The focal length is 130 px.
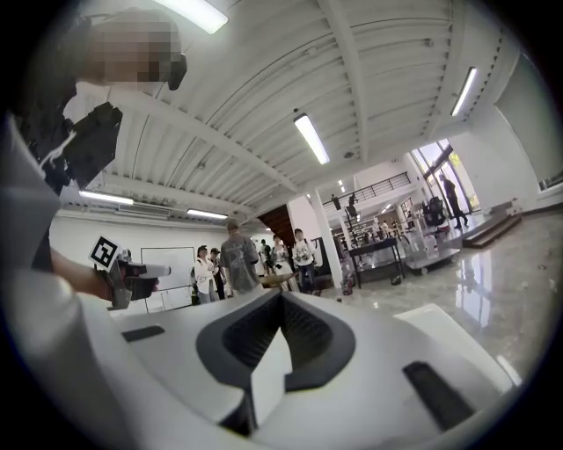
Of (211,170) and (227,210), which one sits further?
(227,210)

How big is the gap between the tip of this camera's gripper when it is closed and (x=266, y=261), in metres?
3.432

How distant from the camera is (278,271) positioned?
10.143 feet

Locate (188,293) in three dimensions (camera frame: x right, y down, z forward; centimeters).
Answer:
(-253.1, 196.2, 294.7)

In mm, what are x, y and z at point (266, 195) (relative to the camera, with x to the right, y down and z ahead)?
(-401, -807, 3895)

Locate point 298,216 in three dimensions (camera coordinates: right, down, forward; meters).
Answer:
(0.608, -0.188, 4.320)

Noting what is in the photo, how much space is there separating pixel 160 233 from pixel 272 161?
3.708 meters

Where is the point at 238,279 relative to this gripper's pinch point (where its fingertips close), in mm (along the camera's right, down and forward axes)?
(-495, 647, 1374)

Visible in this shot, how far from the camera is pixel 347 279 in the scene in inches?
104.82

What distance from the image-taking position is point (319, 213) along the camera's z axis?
3.342 metres

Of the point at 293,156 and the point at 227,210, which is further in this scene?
the point at 227,210

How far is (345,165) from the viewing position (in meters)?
3.094

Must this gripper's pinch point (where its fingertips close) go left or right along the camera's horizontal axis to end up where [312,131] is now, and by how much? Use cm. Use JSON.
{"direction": "right", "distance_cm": 44.8}

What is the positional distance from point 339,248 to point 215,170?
461.1 cm

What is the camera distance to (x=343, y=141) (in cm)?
223.1

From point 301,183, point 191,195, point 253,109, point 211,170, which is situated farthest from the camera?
point 301,183

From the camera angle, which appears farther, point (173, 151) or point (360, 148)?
point (360, 148)

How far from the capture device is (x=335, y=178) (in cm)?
321.6

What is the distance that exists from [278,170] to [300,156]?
588 mm

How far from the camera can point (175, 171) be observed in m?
1.969

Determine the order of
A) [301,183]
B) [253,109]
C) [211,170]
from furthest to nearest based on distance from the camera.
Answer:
[301,183] > [211,170] > [253,109]

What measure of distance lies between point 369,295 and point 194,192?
13.989 ft

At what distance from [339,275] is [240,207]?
11.050ft

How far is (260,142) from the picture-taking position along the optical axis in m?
1.982

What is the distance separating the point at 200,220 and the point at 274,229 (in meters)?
2.786

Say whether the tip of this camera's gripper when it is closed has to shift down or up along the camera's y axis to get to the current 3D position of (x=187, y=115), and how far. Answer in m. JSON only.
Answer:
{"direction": "up", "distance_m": 1.365}

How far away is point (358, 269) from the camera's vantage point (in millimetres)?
2586
